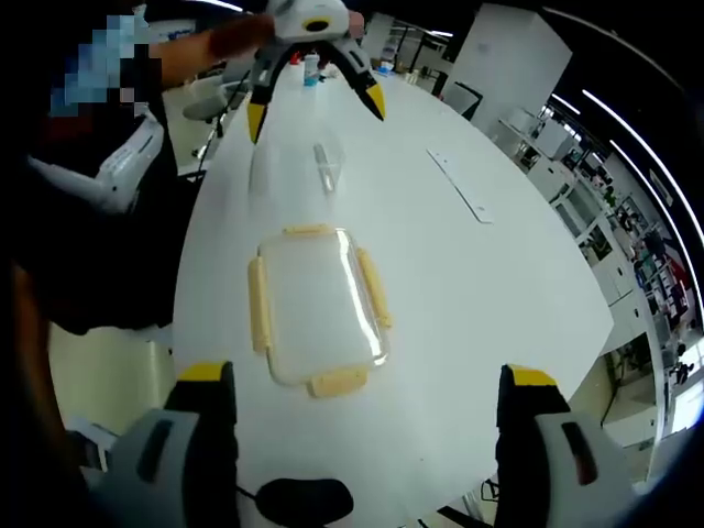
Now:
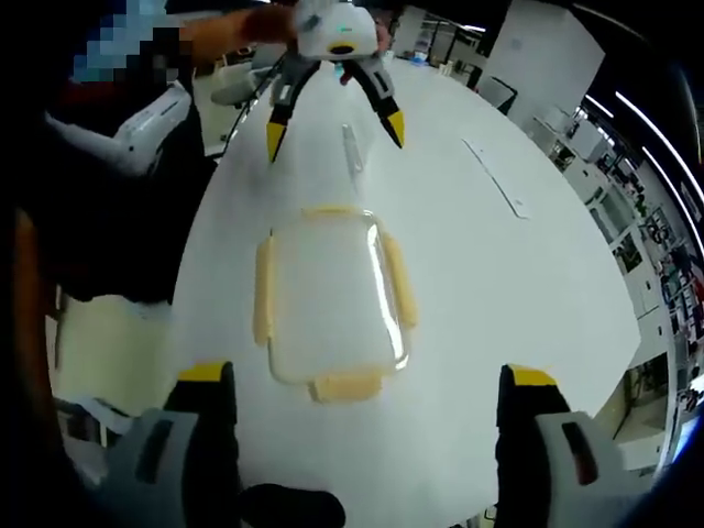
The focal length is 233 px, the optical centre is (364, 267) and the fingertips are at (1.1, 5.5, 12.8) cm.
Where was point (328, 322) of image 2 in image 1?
[315, 329]
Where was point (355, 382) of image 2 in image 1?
[345, 380]
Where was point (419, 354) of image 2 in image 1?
[399, 353]
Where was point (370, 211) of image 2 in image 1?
[342, 229]
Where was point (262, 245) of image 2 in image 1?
[252, 264]
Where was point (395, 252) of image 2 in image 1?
[368, 263]
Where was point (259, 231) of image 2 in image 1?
[247, 251]
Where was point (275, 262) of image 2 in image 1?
[265, 278]
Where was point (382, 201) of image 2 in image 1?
[353, 217]
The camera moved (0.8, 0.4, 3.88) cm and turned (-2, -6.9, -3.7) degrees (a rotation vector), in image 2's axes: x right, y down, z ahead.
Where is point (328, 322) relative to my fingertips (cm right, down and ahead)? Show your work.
Same point in image 1: (315, 329)
Lens distortion: small
With the camera's turn undone = (315, 329) rotated by (2, 6.9, 3.7) degrees = (340, 317)
Parallax in x = 340 - 328 = 12 px
Pixels from centre = 340 - 364 = -24 px
Depth = (focal length * move right - pixels from centre * move ahead) / parallax = (233 * 0.8 - (-24) * 3.88) / 12 = (186.4 - (-93.12)) / 12 = 279.52 / 12 = 23.3 cm
Right of the camera ≈ -3.7 cm
Down from the camera ≈ 5.7 cm
Offset = (right, down, depth) - fingertips = (-3.7, 5.7, 23.3) - (1.1, 5.5, 12.8) = (-4.8, 0.2, 10.5) cm
Would closing now pinch that exact spot? no
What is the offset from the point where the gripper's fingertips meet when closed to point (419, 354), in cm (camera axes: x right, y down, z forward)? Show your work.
Same point in image 1: (399, 353)
Lens distortion: small
With the camera's turn undone = (399, 353) rotated by (2, 6.9, 3.7) degrees = (422, 349)
Parallax in y = 349 - 354 = -5 px, too small to triangulate
Estimated depth ≈ 22.8 cm
Right of the camera ≈ 5.8 cm
Down from the camera ≈ 9.2 cm
Offset = (right, down, depth) - fingertips = (5.8, 9.2, 22.8) - (1.1, 5.5, 12.8) = (4.7, 3.7, 10.0) cm
Would closing now pinch that exact spot? no
